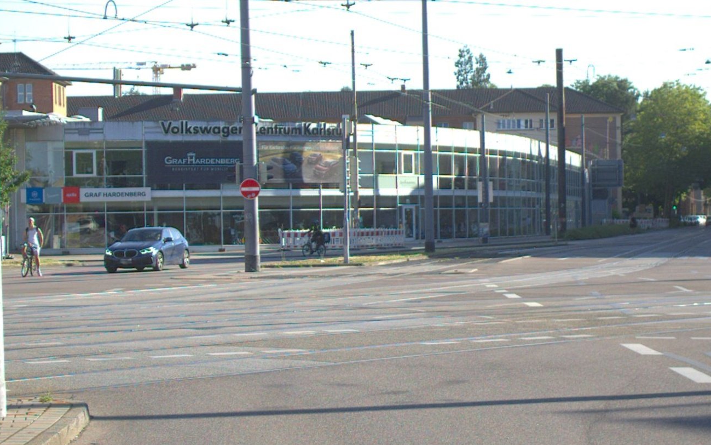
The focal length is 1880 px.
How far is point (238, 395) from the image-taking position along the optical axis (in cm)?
1658

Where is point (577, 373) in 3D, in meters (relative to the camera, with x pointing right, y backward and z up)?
(2.25, -19.02, -1.52)

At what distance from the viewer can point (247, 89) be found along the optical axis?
5528 centimetres

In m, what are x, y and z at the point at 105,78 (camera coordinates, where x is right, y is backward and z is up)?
(-7.46, -56.01, 4.26)

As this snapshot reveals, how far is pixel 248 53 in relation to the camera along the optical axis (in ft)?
168

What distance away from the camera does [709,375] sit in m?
19.0

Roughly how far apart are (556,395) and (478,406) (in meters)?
1.21

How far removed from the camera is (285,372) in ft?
62.2

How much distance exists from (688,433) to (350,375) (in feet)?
16.3

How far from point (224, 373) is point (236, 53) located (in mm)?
32869

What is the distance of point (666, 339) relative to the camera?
23.4 meters

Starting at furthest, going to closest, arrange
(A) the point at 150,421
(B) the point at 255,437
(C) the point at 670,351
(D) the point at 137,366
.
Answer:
1. (C) the point at 670,351
2. (D) the point at 137,366
3. (A) the point at 150,421
4. (B) the point at 255,437

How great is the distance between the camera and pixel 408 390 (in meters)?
17.3

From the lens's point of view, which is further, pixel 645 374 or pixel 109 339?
pixel 109 339

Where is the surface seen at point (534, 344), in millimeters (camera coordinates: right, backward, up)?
(2156, -22618, -1461)

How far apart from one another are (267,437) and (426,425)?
1.52m

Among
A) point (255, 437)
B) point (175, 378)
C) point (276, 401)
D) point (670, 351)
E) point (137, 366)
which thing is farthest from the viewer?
point (670, 351)

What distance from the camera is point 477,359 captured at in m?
20.4

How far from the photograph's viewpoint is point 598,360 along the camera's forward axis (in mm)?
20243

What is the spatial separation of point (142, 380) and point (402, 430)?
15.0 feet

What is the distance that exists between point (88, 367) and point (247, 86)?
118 feet

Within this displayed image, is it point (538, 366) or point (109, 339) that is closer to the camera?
point (538, 366)

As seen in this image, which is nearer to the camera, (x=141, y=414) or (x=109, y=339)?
(x=141, y=414)
